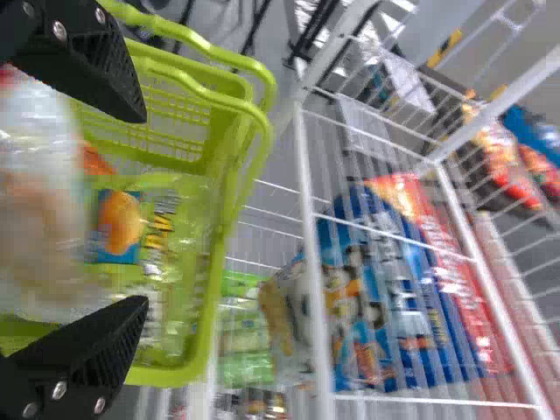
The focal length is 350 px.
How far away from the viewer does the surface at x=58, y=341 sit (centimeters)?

11.6 cm

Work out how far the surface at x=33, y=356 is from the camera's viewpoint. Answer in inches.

4.2 in

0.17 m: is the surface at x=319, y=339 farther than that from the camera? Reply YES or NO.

YES

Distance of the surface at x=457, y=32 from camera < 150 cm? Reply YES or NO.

NO

